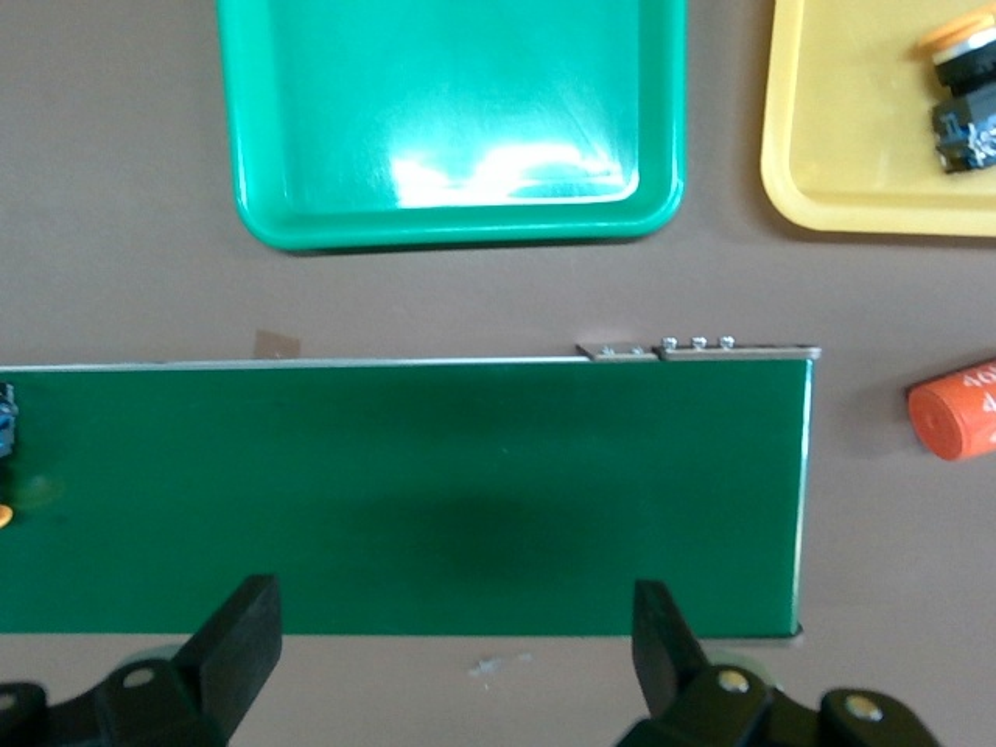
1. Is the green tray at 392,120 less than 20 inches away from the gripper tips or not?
yes
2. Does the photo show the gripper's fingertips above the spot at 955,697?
yes
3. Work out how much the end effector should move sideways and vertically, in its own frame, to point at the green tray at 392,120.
2.0 inches to the left, 7.4 inches up
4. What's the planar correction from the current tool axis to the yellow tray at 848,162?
8.4 inches to the right, 6.3 inches up
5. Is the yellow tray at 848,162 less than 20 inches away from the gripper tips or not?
yes
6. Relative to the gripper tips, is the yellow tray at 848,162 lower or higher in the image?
higher
